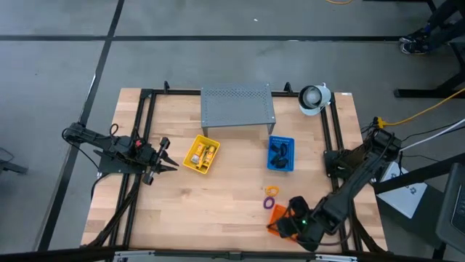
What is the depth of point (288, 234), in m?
0.756
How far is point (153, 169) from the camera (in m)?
0.827
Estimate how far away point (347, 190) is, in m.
0.650
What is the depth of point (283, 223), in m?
0.765
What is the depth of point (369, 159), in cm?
63.2
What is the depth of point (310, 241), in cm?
65.5
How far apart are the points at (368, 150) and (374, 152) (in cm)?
2.5
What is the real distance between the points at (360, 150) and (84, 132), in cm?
101.3
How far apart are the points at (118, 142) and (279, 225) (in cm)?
61.1
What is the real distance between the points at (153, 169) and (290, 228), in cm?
51.8
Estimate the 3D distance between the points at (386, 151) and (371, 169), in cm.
9.0
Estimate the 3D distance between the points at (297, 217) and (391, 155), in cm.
35.2
